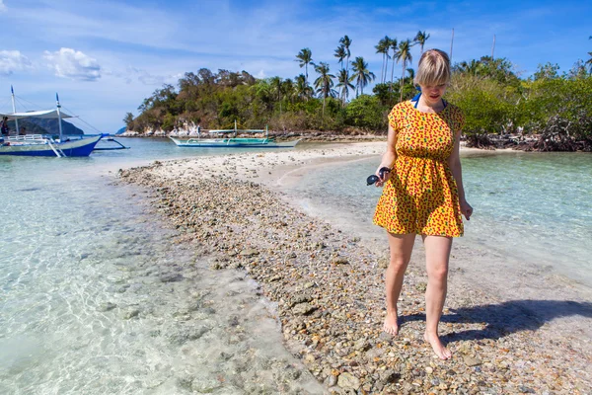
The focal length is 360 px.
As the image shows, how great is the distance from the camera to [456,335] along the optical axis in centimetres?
291

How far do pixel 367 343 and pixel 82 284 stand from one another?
11.4 ft

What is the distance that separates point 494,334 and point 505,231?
4.29 metres

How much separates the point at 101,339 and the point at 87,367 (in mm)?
402

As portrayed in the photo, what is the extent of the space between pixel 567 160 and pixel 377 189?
1712cm

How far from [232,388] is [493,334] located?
2.14m

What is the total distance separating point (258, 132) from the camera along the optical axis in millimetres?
61219

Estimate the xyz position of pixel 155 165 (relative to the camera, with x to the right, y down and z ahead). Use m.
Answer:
(-7.64, -1.74, 19.33)

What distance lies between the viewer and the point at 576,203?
9086 millimetres

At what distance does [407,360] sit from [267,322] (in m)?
1.28

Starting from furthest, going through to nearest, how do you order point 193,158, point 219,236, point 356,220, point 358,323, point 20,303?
point 193,158 > point 356,220 > point 219,236 > point 20,303 > point 358,323

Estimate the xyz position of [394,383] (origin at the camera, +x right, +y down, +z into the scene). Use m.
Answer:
(0.66, 1.24, 2.38)

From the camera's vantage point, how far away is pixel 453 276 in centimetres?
430

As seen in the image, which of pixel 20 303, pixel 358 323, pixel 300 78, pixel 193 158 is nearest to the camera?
pixel 358 323

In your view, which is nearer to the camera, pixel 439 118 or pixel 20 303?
pixel 439 118

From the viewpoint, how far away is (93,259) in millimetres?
5195

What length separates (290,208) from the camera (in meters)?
8.15

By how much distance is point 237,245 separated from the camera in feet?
18.1

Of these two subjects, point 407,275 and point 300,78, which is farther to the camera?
point 300,78

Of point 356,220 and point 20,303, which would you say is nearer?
point 20,303

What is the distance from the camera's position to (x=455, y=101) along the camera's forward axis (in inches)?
1342

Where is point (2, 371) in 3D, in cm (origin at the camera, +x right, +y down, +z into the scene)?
(-226, 134, 274)

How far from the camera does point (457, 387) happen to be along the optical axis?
230 centimetres
